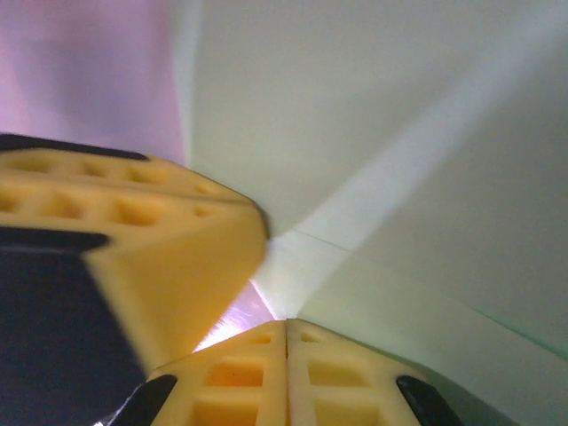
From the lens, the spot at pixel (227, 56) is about 3.0 inches away.
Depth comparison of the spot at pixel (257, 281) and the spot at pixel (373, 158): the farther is the spot at pixel (257, 281).
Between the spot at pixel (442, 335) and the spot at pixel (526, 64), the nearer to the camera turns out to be the spot at pixel (526, 64).
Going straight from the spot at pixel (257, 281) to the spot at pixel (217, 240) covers 1.1 inches.
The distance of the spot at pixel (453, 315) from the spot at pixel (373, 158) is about 1.3 inches.
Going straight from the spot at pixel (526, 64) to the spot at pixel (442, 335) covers 1.9 inches.
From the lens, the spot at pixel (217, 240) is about 2.9 inches away.
